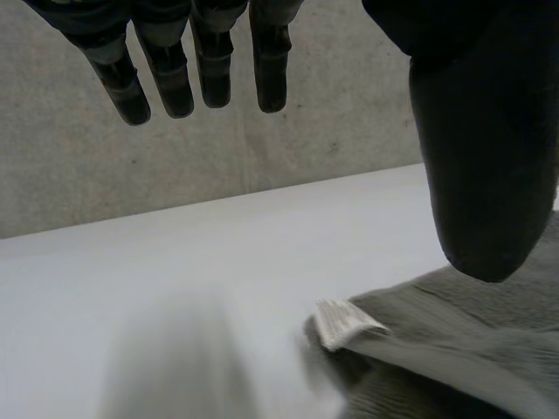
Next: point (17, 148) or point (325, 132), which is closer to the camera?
point (17, 148)
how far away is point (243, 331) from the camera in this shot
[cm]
28.7 cm
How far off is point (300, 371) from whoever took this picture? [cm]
23.5 cm
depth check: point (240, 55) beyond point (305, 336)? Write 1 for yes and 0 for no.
1
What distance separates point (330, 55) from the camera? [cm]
72.1 cm
